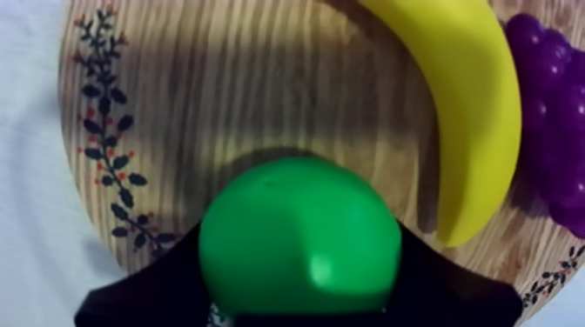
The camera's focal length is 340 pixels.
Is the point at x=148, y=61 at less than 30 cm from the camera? Yes.
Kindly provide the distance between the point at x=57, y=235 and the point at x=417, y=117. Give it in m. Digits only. 0.178
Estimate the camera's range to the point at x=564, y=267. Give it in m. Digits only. 0.161
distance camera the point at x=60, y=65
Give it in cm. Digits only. 10.3
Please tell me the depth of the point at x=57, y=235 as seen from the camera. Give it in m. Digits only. 0.137
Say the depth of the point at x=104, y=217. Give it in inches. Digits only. 5.0
